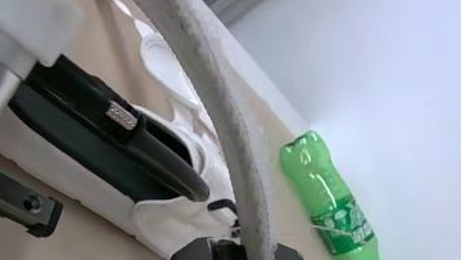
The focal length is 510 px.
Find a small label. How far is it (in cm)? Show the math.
Position in the image: (346, 231)
Edge pixels: (322, 239), (363, 215)
Size in pixels = √((363 - 322)² + (239 - 215)²) = 48 px
Real size ≈ 5.9 cm
Distance from the camera = focal length × real size / size in pixels = 510 × 5.9 / 48 = 62.7 cm
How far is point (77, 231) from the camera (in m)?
0.297
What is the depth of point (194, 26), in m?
0.060
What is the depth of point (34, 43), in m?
0.103
